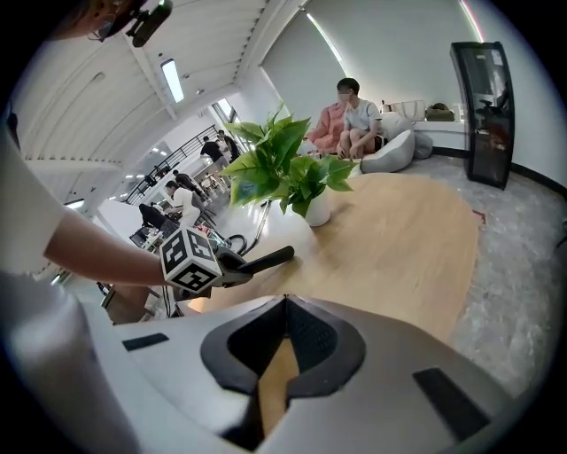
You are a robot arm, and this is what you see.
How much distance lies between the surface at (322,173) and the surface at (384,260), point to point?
22.4 centimeters

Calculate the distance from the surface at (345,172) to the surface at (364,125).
136.7 centimeters

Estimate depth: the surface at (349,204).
38.7 centimeters

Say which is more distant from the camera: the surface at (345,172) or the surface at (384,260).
the surface at (345,172)

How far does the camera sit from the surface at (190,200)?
196.2 centimeters

